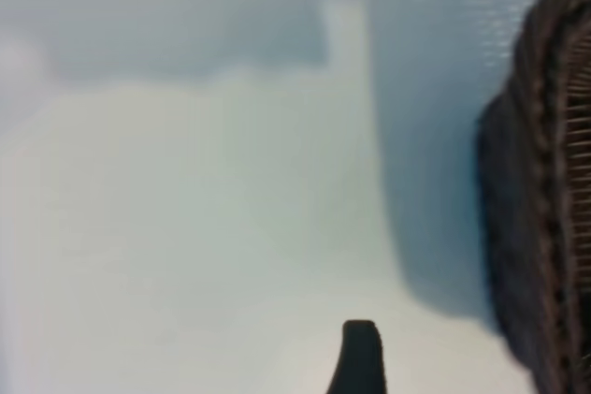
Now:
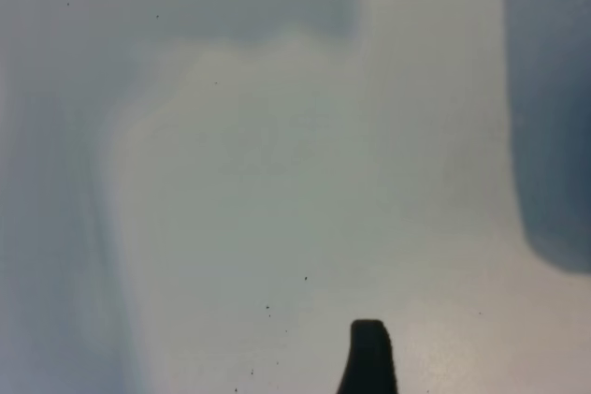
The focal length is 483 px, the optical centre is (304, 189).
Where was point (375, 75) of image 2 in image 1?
[240, 91]
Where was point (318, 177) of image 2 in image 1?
[167, 215]
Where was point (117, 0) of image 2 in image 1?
out of view
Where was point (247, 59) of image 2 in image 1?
[72, 60]
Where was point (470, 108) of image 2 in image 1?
[351, 136]
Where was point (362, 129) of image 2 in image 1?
[223, 157]
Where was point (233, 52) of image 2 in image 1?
[52, 50]
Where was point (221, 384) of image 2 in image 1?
out of view
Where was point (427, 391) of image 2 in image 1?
out of view
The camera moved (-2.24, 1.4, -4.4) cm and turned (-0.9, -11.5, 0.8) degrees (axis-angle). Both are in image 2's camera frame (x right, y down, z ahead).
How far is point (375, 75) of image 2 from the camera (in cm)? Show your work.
Match in image 1: (240, 91)
Lens distortion: small
Corrected for the turn = (240, 91) rotated by (0.9, 11.5, -0.8) degrees = (336, 84)
Parallax in x = 336 - 375 = -39 px
Pixels from centre = 336 - 304 = 32 px
Depth = (focal length * move right - pixels from centre * move ahead) / parallax = (483 * (-2.24) - 32 * (-4.4)) / (-39) = (-1081.92 - (-140.8)) / (-39) = -941.12 / (-39) = 24.1 cm
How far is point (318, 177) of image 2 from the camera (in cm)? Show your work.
Match in image 1: (167, 215)
Lens distortion: small
Corrected for the turn = (167, 215) rotated by (0.9, 11.5, -0.8) degrees = (268, 208)
Parallax in x = 268 - 318 = -50 px
Pixels from centre = 268 - 304 = -36 px
Depth = (focal length * move right - pixels from centre * move ahead) / parallax = (483 * (-2.24) - (-36) * (-4.4)) / (-50) = (-1081.92 - 158.4) / (-50) = -1240.32 / (-50) = 24.8 cm
